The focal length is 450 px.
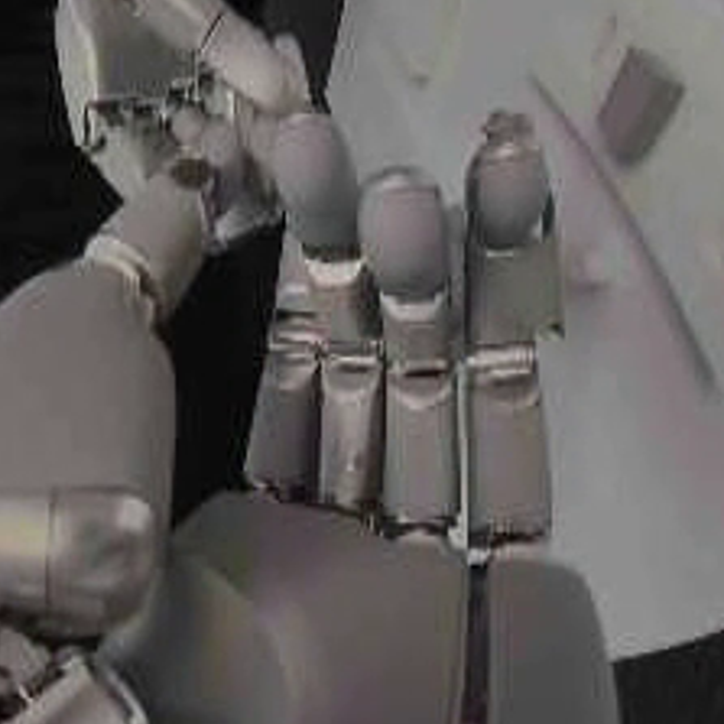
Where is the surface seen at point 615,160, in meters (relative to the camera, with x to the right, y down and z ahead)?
(0.087, -0.047, 0.130)

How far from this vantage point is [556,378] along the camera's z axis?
0.172 m

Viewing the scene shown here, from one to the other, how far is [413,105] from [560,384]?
157 millimetres

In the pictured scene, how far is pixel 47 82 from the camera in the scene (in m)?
0.822

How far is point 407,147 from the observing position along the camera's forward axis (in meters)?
0.261

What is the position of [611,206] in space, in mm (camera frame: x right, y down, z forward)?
(89, -38, 140)

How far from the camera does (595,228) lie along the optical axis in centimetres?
14.7

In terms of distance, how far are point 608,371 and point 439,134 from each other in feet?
0.446

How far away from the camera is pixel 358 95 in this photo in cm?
32.0

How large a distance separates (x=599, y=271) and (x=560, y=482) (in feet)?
0.229

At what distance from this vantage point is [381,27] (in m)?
0.268

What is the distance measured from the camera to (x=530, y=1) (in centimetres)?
14.9

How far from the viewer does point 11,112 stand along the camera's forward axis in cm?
74.4

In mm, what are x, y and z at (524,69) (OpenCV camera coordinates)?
(74, -92, 163)

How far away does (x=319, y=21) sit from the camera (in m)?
0.387
